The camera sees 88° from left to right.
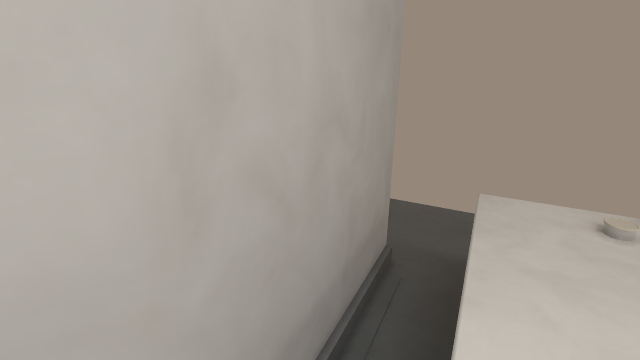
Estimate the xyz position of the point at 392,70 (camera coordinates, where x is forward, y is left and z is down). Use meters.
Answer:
(2.030, -0.440, -0.665)

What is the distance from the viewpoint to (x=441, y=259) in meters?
2.64

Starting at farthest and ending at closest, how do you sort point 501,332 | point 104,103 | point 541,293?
point 541,293, point 501,332, point 104,103

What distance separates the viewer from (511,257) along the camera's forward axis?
1252 millimetres

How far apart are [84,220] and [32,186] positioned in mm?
95

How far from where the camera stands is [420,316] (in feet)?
6.75

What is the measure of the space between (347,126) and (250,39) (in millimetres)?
747

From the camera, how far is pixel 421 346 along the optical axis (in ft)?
6.04

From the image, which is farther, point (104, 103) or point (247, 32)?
point (247, 32)

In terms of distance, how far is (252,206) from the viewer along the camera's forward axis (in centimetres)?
96.7

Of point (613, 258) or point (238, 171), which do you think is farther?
point (613, 258)

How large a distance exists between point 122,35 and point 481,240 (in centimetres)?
137.0

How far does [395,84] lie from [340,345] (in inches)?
62.20

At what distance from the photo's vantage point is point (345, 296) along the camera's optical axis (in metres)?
1.89

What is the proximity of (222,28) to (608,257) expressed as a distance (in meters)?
1.53

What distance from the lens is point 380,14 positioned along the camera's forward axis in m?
1.68

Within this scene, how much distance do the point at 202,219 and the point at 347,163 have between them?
0.92 meters

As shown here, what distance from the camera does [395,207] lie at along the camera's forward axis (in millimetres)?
3564

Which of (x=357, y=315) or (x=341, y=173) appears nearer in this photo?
(x=341, y=173)

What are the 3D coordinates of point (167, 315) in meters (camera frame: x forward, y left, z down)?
(0.745, 0.340, 0.302)

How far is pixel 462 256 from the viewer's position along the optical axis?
268.1 centimetres

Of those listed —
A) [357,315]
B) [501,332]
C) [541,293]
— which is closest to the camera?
[501,332]

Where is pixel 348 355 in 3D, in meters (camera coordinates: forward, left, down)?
(1.785, -0.152, 0.937)
